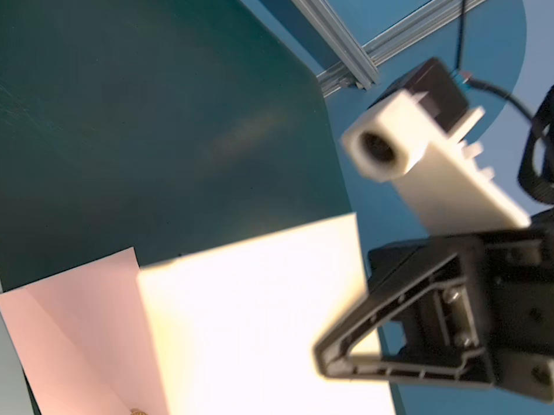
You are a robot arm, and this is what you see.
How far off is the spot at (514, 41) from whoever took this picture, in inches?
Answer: 29 inches
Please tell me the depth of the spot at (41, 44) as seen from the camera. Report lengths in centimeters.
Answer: 26 centimeters
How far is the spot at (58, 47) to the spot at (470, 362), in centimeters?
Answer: 31 centimeters
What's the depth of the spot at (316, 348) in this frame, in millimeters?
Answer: 187 millimeters
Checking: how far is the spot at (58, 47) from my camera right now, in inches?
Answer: 11 inches
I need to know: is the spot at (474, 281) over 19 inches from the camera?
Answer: no
